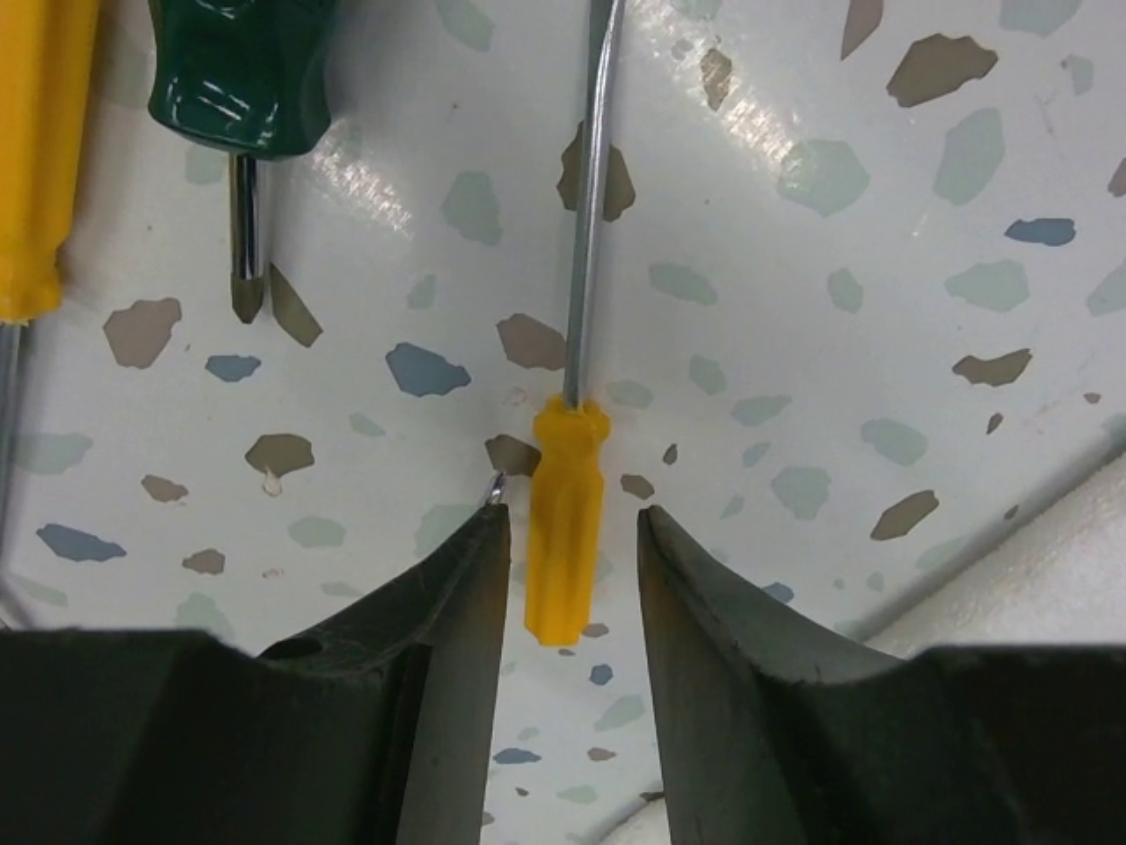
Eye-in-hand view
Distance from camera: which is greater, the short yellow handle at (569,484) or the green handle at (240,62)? The short yellow handle.
